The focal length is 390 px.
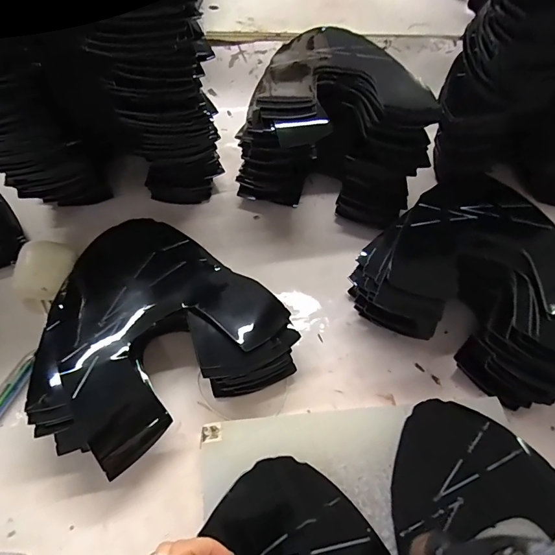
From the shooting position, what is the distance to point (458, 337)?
1.350ft

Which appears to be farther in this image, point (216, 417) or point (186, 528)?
point (216, 417)

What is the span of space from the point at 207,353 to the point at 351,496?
0.160m

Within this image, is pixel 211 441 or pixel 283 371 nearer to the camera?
pixel 211 441

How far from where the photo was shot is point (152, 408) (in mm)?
310

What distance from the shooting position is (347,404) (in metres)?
0.361

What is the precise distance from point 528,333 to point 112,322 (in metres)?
0.351

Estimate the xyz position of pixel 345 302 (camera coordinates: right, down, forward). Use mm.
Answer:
(76, 28, 429)

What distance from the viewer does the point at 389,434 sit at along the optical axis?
0.330 m

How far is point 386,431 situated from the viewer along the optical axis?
331 mm

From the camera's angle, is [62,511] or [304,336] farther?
[304,336]

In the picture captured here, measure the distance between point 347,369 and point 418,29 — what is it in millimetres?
603

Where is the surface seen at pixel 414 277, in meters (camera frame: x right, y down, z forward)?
(0.161, 0.000, 0.453)

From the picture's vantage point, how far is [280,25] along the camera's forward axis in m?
0.612

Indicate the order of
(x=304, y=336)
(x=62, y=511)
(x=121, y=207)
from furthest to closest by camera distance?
1. (x=121, y=207)
2. (x=304, y=336)
3. (x=62, y=511)

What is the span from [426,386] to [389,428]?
7.4cm

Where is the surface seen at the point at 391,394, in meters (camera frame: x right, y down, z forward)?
(0.110, 0.113, 0.373)

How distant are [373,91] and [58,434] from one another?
44.6cm

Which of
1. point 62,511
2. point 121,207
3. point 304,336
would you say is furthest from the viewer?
point 121,207

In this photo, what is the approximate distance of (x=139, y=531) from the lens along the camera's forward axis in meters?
0.293

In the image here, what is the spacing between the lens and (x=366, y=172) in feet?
1.467

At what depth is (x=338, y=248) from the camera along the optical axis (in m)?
0.464

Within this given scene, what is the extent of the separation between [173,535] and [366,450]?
0.165 meters
